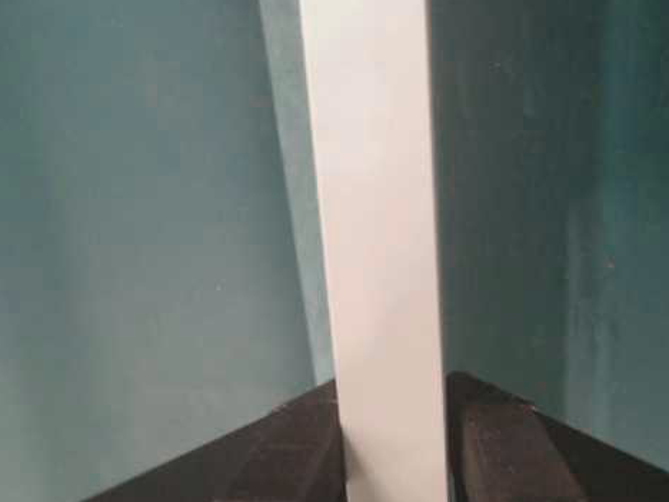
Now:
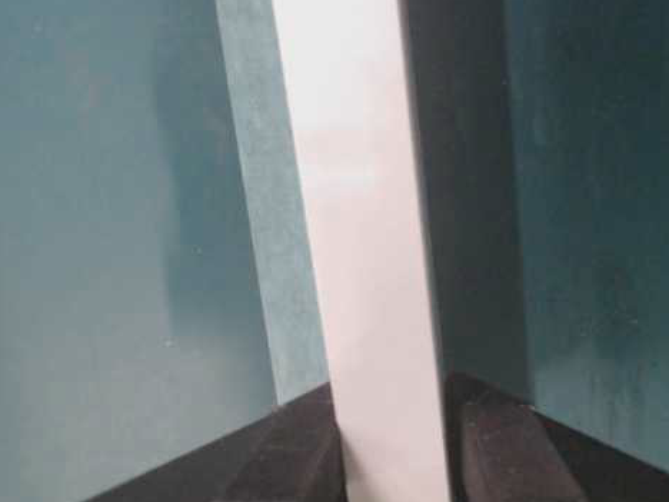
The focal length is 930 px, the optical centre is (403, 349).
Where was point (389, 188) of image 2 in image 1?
[408, 151]
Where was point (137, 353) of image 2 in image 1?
[193, 298]
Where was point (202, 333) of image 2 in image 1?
[247, 280]
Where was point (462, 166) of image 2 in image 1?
[465, 135]
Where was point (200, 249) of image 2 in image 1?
[246, 208]
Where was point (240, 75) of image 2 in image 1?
[280, 61]
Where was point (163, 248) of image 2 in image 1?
[215, 207]
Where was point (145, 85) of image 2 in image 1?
[200, 71]
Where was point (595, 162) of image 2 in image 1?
[576, 130]
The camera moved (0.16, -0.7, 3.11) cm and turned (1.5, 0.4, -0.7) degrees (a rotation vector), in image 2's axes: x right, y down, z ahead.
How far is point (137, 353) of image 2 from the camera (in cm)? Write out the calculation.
Same point in image 1: (193, 298)
Lens distortion: small
With the camera's turn undone = (193, 298) rotated by (-1.5, -0.4, 0.7) degrees = (187, 320)
Disparity in x = 187 - 137 = 50 px
Pixels from centre = 187 - 403 = -216 px
Depth = (focal length * move right - pixels from centre * move ahead) / disparity = (930 * 0.16 - (-216) * 3.11) / 50 = (148.8 - (-671.76)) / 50 = 820.56 / 50 = 16.4 cm
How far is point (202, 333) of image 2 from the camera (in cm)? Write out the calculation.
Same point in image 1: (247, 280)
Lens distortion: small
With the camera's turn undone = (247, 280) rotated by (-1.5, -0.4, 0.7) degrees = (241, 302)
Disparity in x = 241 - 202 = 39 px
Pixels from centre = 241 - 403 = -162 px
Depth = (focal length * move right - pixels from centre * move ahead) / disparity = (930 * 0.16 - (-162) * 3.11) / 39 = (148.8 - (-503.82)) / 39 = 652.62 / 39 = 16.7 cm
